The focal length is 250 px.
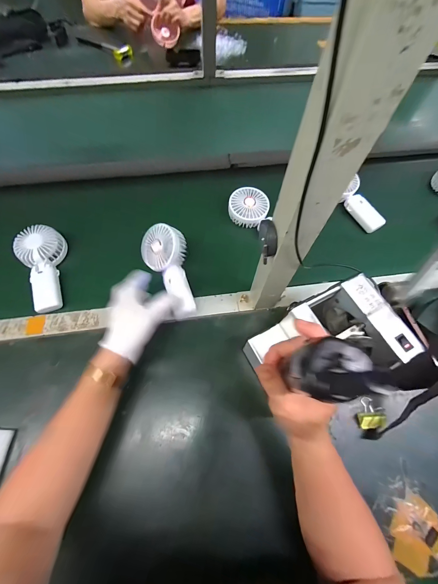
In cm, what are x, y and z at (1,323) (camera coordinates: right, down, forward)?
(-39.6, 5.8, 45.5)

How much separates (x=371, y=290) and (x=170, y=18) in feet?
3.40

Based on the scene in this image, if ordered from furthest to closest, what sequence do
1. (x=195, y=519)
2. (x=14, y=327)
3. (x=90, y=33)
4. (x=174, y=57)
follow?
(x=90, y=33) > (x=174, y=57) > (x=14, y=327) > (x=195, y=519)

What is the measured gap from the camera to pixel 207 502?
1.284 feet

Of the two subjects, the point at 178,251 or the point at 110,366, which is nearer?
the point at 110,366

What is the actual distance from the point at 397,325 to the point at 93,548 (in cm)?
47.9

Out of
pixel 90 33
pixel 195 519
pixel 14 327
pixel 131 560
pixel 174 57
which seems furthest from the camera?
pixel 90 33

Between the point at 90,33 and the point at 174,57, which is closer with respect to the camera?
the point at 174,57

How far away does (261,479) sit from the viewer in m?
0.41

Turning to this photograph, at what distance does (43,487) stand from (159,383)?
182mm

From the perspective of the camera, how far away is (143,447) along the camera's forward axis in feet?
1.26

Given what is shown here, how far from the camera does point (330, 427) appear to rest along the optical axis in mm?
406

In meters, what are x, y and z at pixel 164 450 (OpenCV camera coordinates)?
(-0.086, 0.250, 0.394)

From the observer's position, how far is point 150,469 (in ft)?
1.24

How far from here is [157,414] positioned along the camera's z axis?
1.334 feet

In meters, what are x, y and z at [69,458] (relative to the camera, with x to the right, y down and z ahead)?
(-0.180, 0.201, 0.300)

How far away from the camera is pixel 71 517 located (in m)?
0.31

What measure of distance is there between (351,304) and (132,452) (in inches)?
15.16

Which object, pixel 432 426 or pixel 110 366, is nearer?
pixel 110 366

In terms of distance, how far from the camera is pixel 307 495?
289 mm

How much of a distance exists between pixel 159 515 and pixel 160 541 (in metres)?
0.03

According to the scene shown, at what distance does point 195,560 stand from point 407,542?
295 millimetres

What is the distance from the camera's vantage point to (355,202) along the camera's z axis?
1.858 feet
